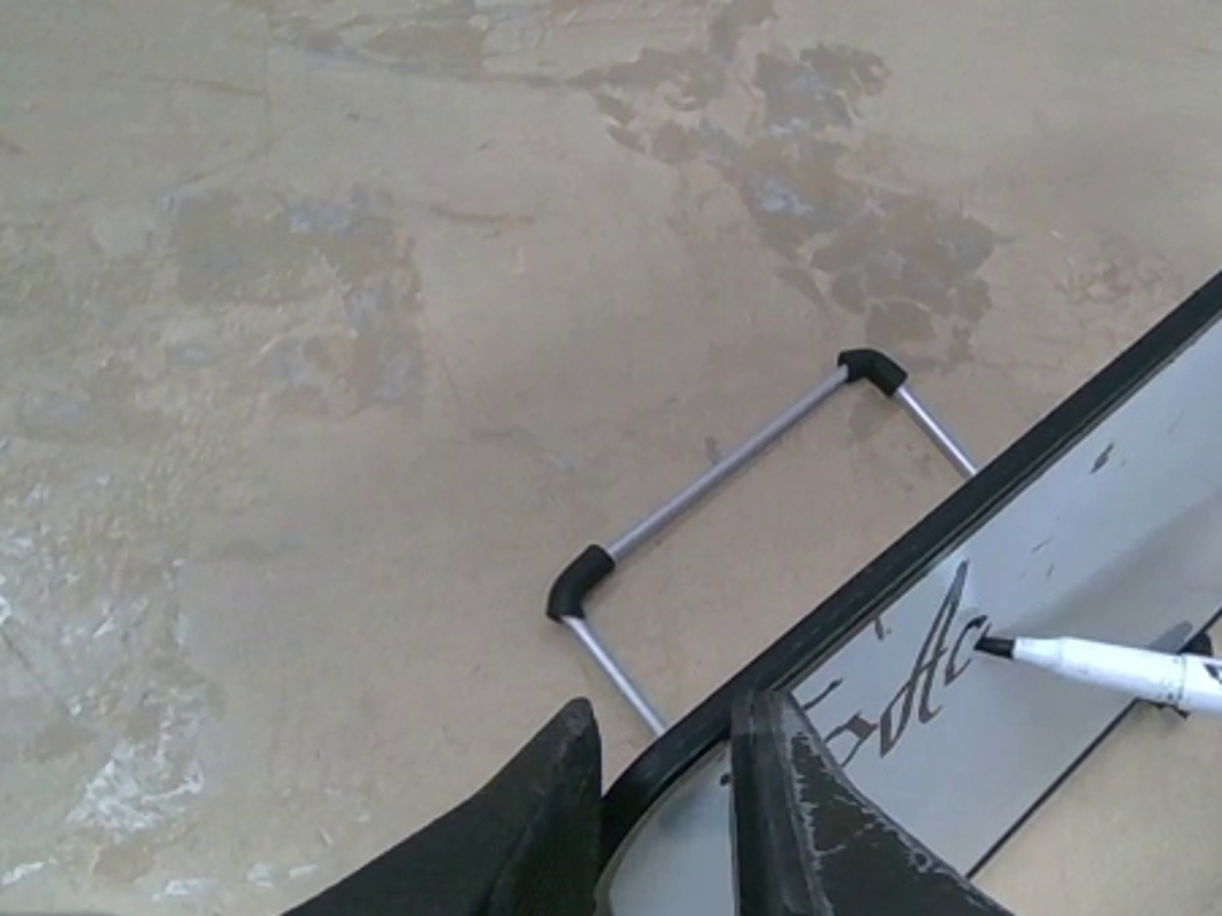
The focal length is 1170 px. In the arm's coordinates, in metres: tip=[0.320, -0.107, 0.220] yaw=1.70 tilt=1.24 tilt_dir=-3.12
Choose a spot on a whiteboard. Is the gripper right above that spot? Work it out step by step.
Whiteboard: at (1106, 535)
Going straight down, the gripper lands at: (682, 712)
Gap right in the image ≈ 0.096 m
Gap up in the image ≈ 0.051 m
Image right, in the arm's axes = (cos(yaw), sin(yaw)) = (cos(1.70), sin(1.70)) = (-0.129, 0.992)
Image up, in the arm's axes = (-sin(yaw), cos(yaw)) = (-0.992, -0.129)
Move = gap right × image right + gap up × image up = 0.096 × (-0.129, 0.992) + 0.051 × (-0.992, -0.129) = (-0.063, 0.089) m
Target = tip + move = (0.320, -0.107) + (-0.063, 0.089) = (0.257, -0.018) m
Distance to move = √((-0.063)² + 0.089²) = 0.109 m
Lined up (within 0.02 m)? 0.109 ≥ 0.02, so no
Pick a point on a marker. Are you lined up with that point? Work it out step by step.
Marker: at (1196, 684)
Going straight down, the gripper lands at: (682, 712)
Gap right in the image ≈ 0.097 m
Gap up in the image ≈ 0.017 m
Image right, in the arm's axes = (cos(yaw), sin(yaw)) = (cos(1.70), sin(1.70)) = (-0.129, 0.992)
Image up, in the arm's axes = (-sin(yaw), cos(yaw)) = (-0.992, -0.129)
Move = gap right × image right + gap up × image up = 0.097 × (-0.129, 0.992) + 0.017 × (-0.992, -0.129) = (-0.029, 0.094) m
Target = tip + move = (0.320, -0.107) + (-0.029, 0.094) = (0.291, -0.013) m
Distance to move = √((-0.029)² + 0.094²) = 0.098 m
Lined up (within 0.02 m)? 0.098 ≥ 0.02, so no
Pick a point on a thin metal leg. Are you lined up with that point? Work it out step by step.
Thin metal leg: at (909, 399)
Going straight down, the gripper lands at: (682, 712)
Gap right in the image ≈ 0.133 m
Gap up in the image ≈ 0.166 m
Image right, in the arm's axes = (cos(yaw), sin(yaw)) = (cos(1.70), sin(1.70)) = (-0.129, 0.992)
Image up, in the arm's axes = (-sin(yaw), cos(yaw)) = (-0.992, -0.129)
Move = gap right × image right + gap up × image up = 0.133 × (-0.129, 0.992) + 0.166 × (-0.992, -0.129) = (-0.182, 0.111) m
Target = tip + move = (0.320, -0.107) + (-0.182, 0.111) = (0.138, 0.004) m
Distance to move = √((-0.182)² + 0.111²) = 0.213 m
Lined up (within 0.02 m)? 0.213 ≥ 0.02, so no
